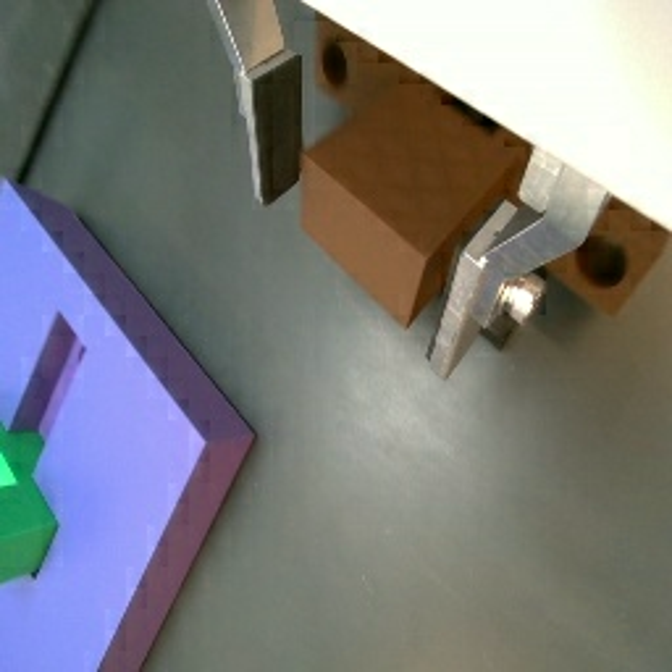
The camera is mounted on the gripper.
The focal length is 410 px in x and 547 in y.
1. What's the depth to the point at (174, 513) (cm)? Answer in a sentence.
In this image, the depth of the point at (174, 513) is roughly 22.2 cm.
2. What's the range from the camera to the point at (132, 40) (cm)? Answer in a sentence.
Looking through the camera, the point at (132, 40) is about 33.6 cm away.
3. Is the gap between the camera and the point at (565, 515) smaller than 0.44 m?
Yes.
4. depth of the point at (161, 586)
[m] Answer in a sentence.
The point at (161, 586) has a depth from the camera of 0.249 m.
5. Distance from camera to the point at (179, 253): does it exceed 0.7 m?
No.
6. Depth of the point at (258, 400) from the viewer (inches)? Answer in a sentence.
The camera sees the point at (258, 400) at a depth of 10.5 in.
